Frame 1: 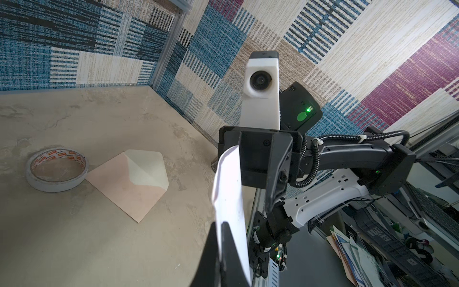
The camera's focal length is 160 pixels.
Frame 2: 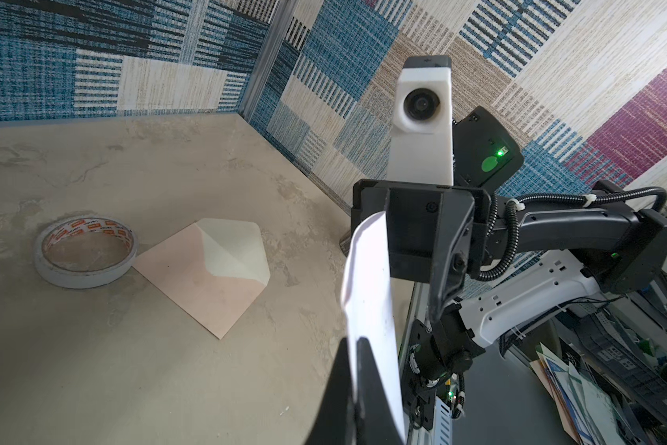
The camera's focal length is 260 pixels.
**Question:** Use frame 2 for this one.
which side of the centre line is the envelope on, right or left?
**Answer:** left

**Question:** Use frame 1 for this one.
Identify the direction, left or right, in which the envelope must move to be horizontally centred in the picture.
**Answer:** right

